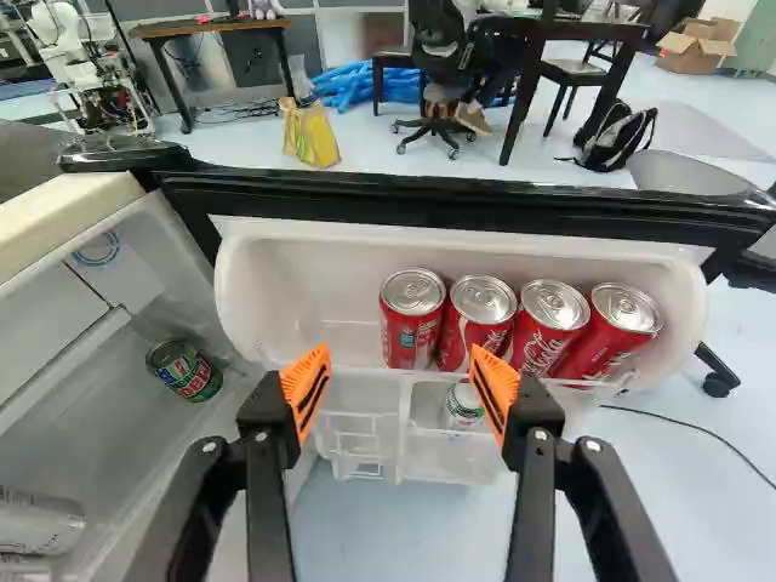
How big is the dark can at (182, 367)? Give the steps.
True size: about 11.9 cm
Opposite edges: (156, 346), (214, 394)
Size in pixels = sqrt((214 - 156)^2 + (394 - 346)^2) = 75 px
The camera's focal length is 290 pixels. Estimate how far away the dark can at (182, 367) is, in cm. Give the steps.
Depth = focal length * true size / size in pixels = 290 * 11.9 / 75 = 46.0 cm
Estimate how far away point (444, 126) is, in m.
2.235
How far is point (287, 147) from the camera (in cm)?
206.8
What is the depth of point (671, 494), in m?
0.772
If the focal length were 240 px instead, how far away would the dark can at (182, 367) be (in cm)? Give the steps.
Depth = focal length * true size / size in pixels = 240 * 11.9 / 75 = 38.1 cm
